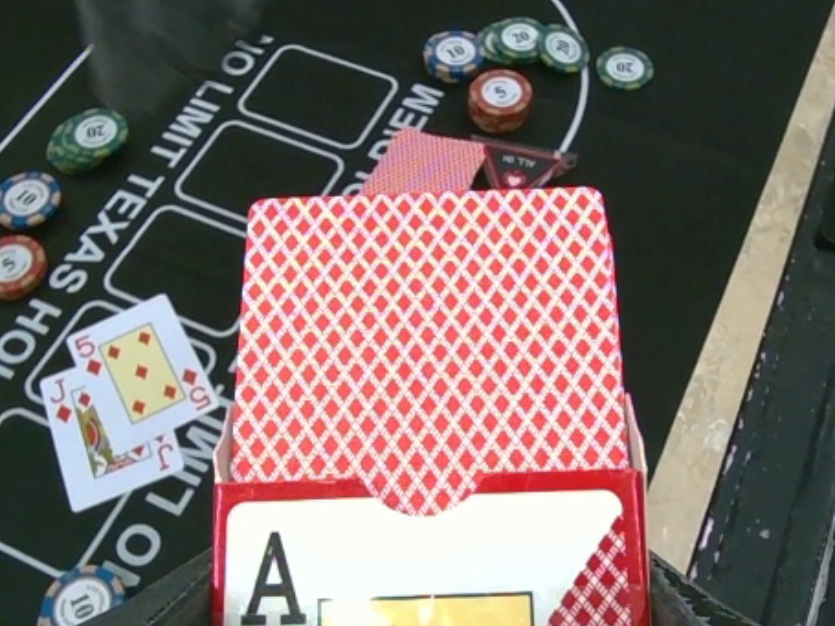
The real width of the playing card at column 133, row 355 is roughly six centimetres.
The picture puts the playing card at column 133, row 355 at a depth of forty-six centimetres.
